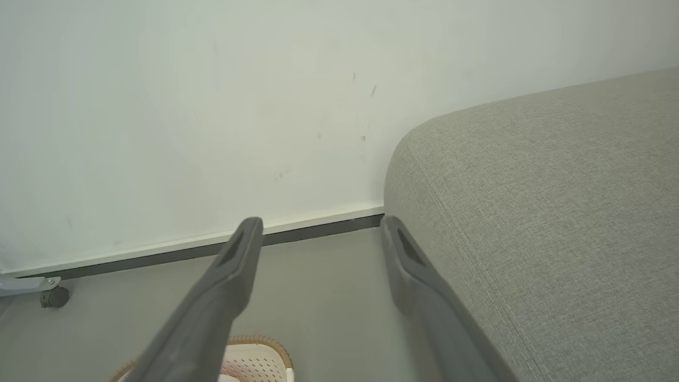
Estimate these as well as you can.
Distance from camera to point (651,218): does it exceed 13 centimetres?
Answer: yes
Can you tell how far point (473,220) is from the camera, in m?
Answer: 0.290
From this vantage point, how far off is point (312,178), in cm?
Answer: 67.7
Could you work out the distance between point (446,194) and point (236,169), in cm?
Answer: 47.6
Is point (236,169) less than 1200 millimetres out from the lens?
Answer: yes
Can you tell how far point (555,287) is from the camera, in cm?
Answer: 21.0
